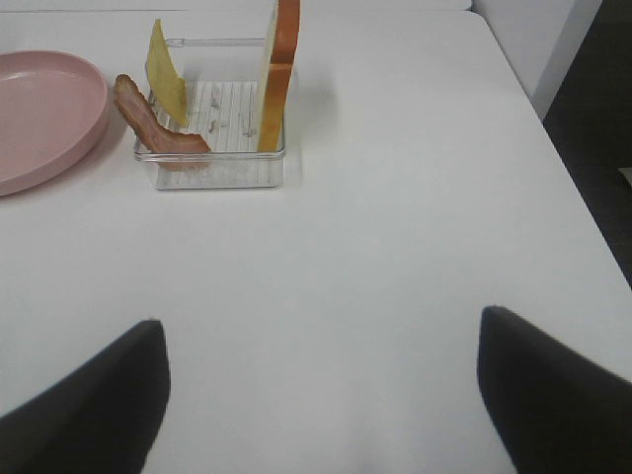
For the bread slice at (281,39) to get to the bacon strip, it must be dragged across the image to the left.
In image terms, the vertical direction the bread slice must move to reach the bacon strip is down.
